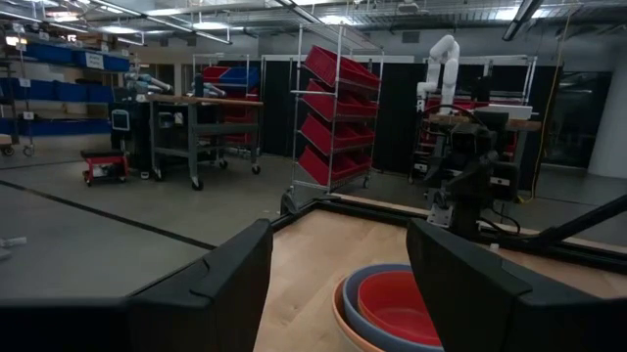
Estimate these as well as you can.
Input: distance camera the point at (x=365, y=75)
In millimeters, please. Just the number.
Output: 3291
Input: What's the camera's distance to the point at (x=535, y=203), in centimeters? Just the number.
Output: 335.1
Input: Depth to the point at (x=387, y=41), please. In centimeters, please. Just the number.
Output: 474.3
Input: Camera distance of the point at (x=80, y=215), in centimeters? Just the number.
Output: 245.2
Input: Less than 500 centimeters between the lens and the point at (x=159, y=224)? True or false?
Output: True
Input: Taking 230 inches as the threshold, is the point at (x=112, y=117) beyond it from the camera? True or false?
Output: False
